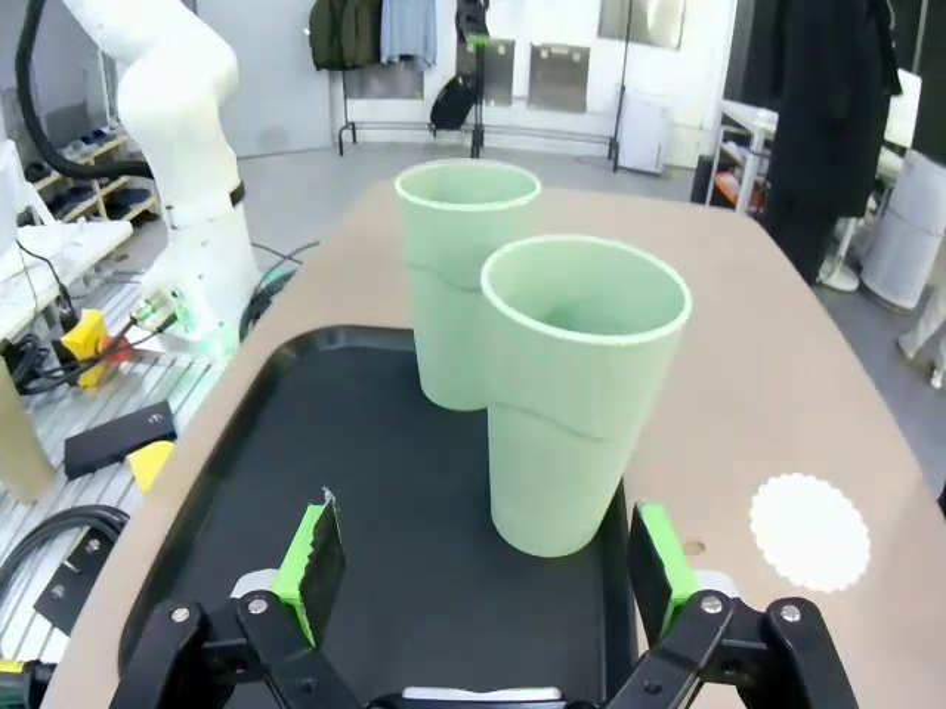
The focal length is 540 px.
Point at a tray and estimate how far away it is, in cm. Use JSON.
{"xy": [441, 606], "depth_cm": 26.2}
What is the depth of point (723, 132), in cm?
278.2
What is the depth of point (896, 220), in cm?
202.1
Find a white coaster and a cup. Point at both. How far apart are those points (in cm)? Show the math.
White coaster: pixel (809, 531), depth: about 29.7 cm
Cup: pixel (586, 318), depth: about 26.1 cm
Offset across the image: about 21.2 cm
Depth offset = 29.7 - 26.1 = 3.6 cm
Straight-line distance = sqrt(offset across the image^2 + depth offset^2) = sqrt(21.2^2 + 3.6^2) = 21.5 cm
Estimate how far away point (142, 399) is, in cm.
58.2
